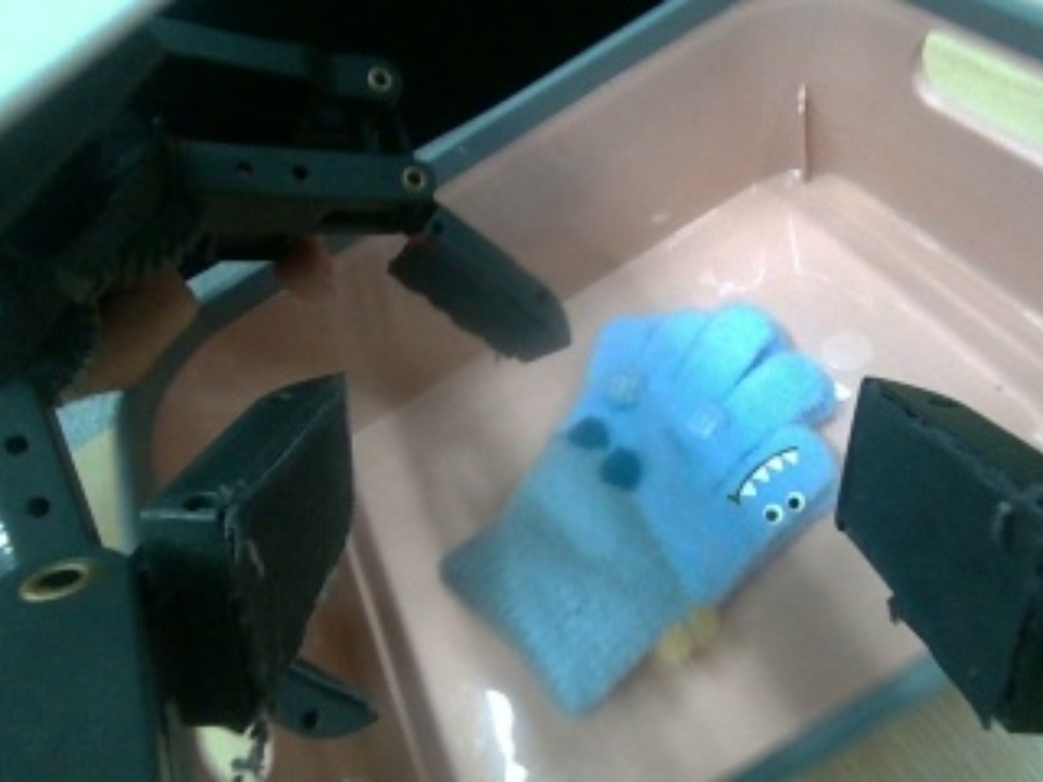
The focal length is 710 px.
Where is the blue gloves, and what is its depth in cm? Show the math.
Pixel: (663, 490)
Endpoints: (574, 412), (736, 587)
Span in pixels = √((736 − 574)² + (587 − 412)²) = 238 px
Real span ≈ 7.3 cm
Depth = focal length × real span / span in pixels = 710 × 7.3 / 238 = 21.8 cm
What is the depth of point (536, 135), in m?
0.236
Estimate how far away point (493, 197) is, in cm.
24.4
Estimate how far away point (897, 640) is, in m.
0.185
